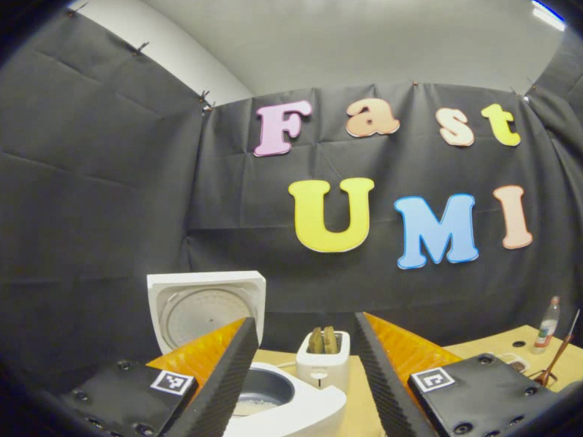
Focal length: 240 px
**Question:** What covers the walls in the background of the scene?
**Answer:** Black fabric-like sheeting

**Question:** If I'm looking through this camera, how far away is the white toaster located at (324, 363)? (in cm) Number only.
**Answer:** 48.3

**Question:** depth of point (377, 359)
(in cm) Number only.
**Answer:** 8.8

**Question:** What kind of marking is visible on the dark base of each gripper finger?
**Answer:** Each base bears a square black-and-white fiducial marker.

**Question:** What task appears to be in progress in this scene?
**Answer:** The gripper appears to be approaching the kitchen appliances, possibly to handle the bread in the toaster.

